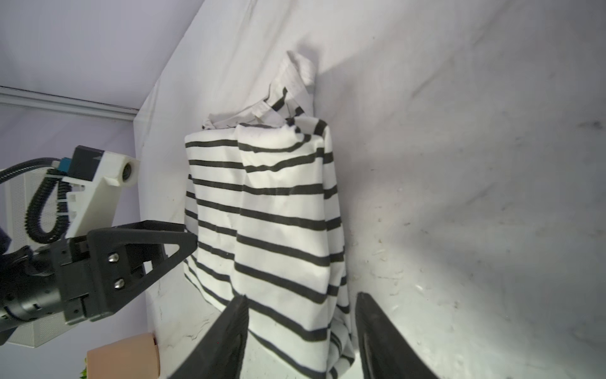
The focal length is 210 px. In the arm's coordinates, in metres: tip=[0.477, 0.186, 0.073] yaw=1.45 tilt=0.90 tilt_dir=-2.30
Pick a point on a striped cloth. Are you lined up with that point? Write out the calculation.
Striped cloth: pixel (264, 215)
Going straight down, the gripper lands at: (337, 283)
Gap right in the image ~ -0.057 m
Gap up in the image ~ 0.029 m
Image right, in the arm's axes = (cos(yaw), sin(yaw)) = (cos(1.45), sin(1.45)) = (0.121, 0.993)
Image up, in the arm's axes = (-sin(yaw), cos(yaw)) = (-0.993, 0.121)
Move = gap right * image right + gap up * image up = -0.057 * (0.121, 0.993) + 0.029 * (-0.993, 0.121) = (-0.036, -0.053) m
Goal = tip + move = (0.477, 0.186) + (-0.036, -0.053) = (0.441, 0.133) m
Length of the move = sqrt((-0.036)**2 + (-0.053)**2) = 0.064 m
Lined up (within 0.02 m)? 0.064 >= 0.02, so no
